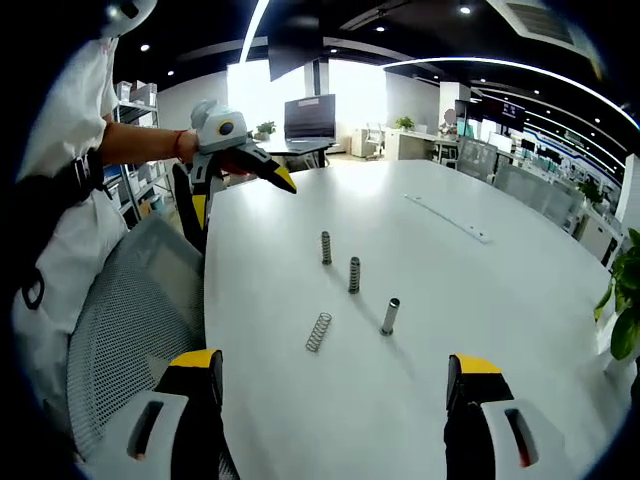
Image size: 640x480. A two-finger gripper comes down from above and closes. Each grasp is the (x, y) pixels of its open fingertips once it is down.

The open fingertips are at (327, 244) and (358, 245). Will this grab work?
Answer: No

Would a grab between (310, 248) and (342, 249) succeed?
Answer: Yes

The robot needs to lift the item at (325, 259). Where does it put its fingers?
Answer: [[313, 249], [338, 248]]

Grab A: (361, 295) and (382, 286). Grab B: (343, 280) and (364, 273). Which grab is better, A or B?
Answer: B

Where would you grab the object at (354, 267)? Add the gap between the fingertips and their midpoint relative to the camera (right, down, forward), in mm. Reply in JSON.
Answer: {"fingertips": [[339, 279], [368, 273]], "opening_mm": 42, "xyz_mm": [34, 29, 295]}

